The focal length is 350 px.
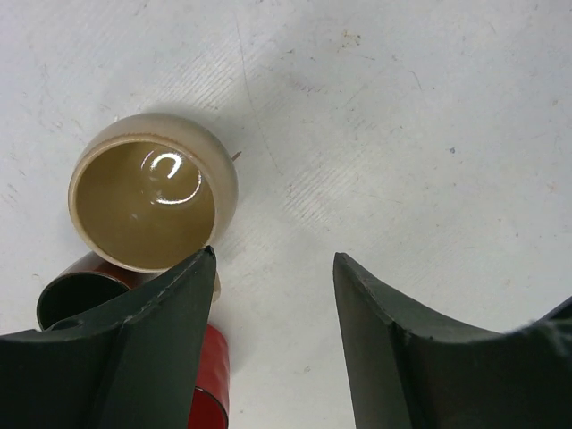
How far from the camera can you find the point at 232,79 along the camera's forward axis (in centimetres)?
26.4

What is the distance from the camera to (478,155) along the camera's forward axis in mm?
304

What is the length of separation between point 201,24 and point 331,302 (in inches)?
10.23

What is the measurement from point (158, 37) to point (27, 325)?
27.8 cm

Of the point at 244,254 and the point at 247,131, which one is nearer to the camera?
the point at 247,131

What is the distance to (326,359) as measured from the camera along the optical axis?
1.192 feet

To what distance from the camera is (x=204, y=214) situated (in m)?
0.274

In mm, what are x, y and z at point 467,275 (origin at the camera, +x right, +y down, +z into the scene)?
(182, 56, 345)

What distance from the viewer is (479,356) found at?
0.043 m

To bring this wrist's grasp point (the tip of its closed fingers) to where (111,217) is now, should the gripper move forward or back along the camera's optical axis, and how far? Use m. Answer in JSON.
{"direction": "forward", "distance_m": 0.077}

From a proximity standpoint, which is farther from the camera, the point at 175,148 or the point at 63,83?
the point at 63,83

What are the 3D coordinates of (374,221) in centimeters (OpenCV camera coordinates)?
(8.1, 0.2, 31.5)

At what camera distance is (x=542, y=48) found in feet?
0.914

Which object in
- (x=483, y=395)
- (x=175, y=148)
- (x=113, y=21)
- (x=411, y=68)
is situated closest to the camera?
(x=483, y=395)

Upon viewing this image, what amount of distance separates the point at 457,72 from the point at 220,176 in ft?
0.691

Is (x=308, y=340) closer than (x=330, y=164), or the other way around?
(x=330, y=164)

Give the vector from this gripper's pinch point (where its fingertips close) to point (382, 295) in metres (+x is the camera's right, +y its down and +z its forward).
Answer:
(0.032, 0.004, -0.054)

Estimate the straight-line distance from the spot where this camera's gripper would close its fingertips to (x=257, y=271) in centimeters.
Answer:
17.5

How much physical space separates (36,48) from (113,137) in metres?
0.123

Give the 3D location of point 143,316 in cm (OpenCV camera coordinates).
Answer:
(-3.2, 2.2, 8.0)

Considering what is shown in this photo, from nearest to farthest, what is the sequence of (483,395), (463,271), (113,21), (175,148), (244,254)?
(483,395)
(175,148)
(113,21)
(244,254)
(463,271)

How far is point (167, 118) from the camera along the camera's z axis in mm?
214

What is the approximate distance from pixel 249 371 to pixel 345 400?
0.115 m

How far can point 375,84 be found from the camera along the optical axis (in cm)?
27.6

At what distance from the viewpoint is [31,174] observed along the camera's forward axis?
0.273 meters

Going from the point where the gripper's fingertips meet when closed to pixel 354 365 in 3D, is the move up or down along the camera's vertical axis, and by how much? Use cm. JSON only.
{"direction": "down", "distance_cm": 2.8}

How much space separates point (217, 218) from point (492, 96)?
247 mm
